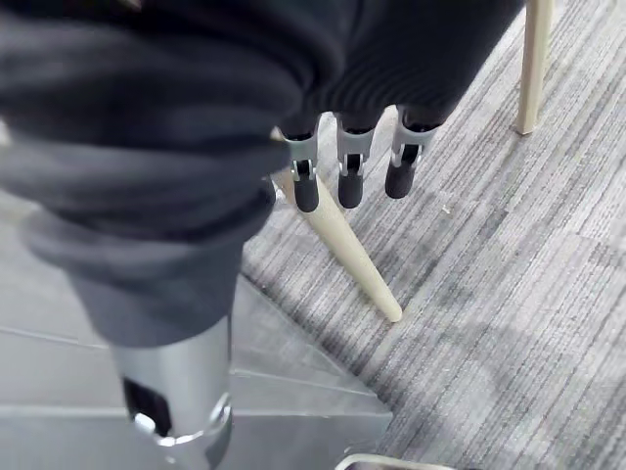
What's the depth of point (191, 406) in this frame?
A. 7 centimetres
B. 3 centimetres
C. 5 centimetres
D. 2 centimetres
A
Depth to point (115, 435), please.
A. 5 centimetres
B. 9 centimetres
B
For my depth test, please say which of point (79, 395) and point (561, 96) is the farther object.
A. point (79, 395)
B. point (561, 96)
B
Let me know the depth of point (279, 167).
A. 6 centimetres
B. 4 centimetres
A
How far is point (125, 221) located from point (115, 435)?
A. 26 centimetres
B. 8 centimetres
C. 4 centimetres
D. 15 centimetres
B
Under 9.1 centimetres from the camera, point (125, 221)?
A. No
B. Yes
B
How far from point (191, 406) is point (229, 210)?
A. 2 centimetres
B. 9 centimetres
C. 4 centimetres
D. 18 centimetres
C
